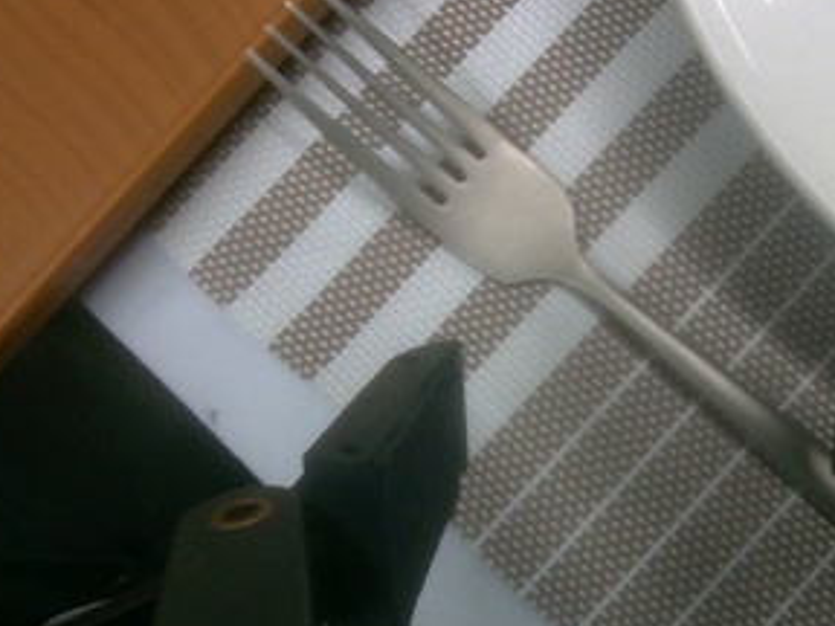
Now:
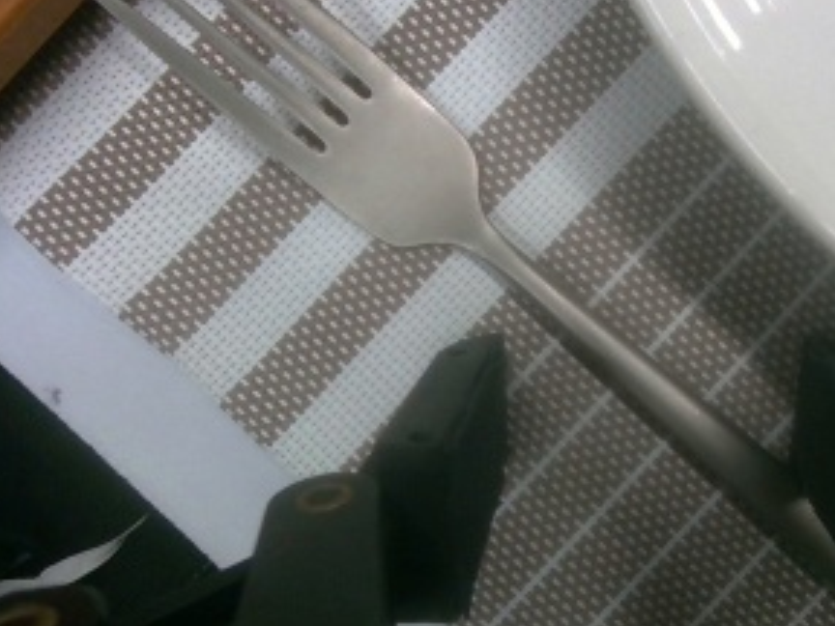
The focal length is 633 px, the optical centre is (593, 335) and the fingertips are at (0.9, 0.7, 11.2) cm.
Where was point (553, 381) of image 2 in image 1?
[640, 401]
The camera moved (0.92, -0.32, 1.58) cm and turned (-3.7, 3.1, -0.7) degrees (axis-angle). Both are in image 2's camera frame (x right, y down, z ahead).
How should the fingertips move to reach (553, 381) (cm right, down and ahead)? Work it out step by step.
Match in image 1: (640, 401)
Lens distortion: small
Without the rotation = (640, 401) rotated by (3.7, -3.1, 0.7) degrees = (605, 360)
Shift in x = 605 - 553 = 52 px
Pixels from centre = 605 - 593 = 12 px
Depth = (focal length * move right - pixels from centre * move ahead) / shift = (633 * 0.92 - 12 * 1.58) / 52 = (582.36 - 18.96) / 52 = 563.4 / 52 = 10.8 cm
Right of the camera = (x - centre x) * depth / focal length = (553 - 593) * 10.8 / 633 = -0.7 cm
Down from the camera = (y - centre y) * depth / focal length = (381 - 335) * 10.8 / 633 = 0.8 cm
Offset = (right, down, depth) - fingertips = (-0.7, 0.8, 10.8) - (0.9, 0.7, 11.2) = (-1.6, 0.1, -0.4) cm
Between the fingers? yes
